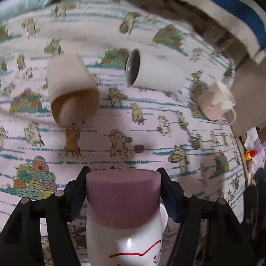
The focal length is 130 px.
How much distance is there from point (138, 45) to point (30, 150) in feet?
0.952

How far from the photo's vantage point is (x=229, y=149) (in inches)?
11.86

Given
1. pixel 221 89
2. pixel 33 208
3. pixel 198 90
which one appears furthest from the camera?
pixel 198 90

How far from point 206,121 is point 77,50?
14.40 inches

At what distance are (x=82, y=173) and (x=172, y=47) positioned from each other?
1.042 ft

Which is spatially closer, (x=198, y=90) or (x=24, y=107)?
(x=24, y=107)

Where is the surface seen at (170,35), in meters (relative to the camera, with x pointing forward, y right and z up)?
(0.214, 0.090, 0.220)

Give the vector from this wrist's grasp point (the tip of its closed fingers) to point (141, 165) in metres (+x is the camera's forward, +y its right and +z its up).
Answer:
(0.058, 0.025, -0.011)

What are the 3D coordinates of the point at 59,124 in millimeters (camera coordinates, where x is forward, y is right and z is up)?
(164, -110, 14)

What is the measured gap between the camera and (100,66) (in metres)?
0.258

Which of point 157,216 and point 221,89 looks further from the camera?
point 221,89

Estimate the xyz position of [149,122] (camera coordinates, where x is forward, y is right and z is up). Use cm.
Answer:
(23.1, 3.0, 1.9)

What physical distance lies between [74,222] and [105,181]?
0.110 meters

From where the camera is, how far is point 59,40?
172 mm

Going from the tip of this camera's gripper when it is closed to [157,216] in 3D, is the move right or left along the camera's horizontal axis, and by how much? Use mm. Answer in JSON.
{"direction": "right", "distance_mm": 32}

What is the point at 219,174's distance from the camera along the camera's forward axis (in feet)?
0.792

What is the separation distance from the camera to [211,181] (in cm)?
22.5

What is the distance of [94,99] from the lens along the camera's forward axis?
0.163 m

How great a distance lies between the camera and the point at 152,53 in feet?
0.842

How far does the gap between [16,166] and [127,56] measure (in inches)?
12.30

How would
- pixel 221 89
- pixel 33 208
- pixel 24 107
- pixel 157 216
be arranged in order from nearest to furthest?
pixel 33 208 < pixel 157 216 < pixel 24 107 < pixel 221 89

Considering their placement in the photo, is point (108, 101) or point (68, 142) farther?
point (108, 101)

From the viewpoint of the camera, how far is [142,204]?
0.075m

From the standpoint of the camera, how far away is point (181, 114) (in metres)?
0.271

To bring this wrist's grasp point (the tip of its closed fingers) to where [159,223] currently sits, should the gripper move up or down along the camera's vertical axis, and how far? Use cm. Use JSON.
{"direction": "down", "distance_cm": 3.3}

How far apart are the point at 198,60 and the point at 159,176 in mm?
349

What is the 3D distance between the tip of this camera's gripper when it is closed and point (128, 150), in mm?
61
